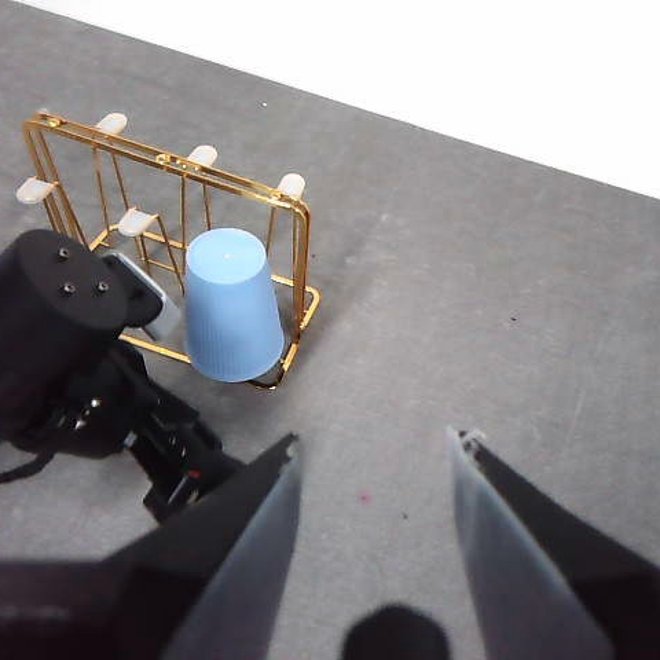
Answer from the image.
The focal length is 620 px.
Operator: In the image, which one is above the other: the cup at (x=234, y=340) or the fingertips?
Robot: The cup at (x=234, y=340).
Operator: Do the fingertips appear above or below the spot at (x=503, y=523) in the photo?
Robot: Above.
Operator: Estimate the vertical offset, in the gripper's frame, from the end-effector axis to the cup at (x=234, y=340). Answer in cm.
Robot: Down 10.6 centimeters.
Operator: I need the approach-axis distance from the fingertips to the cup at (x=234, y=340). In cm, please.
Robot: Approximately 31.8 centimeters.
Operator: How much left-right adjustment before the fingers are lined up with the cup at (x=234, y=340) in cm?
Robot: Left 11.5 centimeters.
